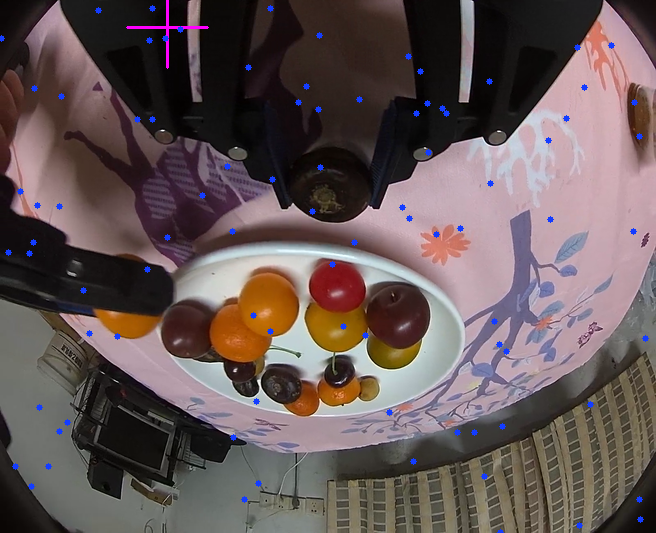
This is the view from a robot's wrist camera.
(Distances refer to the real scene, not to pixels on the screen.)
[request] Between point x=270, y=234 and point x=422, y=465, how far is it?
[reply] 1022 mm
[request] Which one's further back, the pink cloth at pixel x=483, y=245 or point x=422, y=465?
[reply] point x=422, y=465
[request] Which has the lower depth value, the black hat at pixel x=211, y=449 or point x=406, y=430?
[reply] point x=406, y=430
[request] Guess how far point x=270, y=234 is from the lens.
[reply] 147 mm
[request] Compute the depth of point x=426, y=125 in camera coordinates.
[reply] 66 mm
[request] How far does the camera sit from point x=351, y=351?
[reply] 219 mm
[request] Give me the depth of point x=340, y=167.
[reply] 96 mm
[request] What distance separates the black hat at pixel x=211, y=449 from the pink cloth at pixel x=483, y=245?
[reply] 1284 mm
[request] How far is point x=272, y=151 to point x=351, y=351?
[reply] 187 mm
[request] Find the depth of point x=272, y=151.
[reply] 80 mm
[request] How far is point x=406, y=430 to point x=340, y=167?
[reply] 513 mm
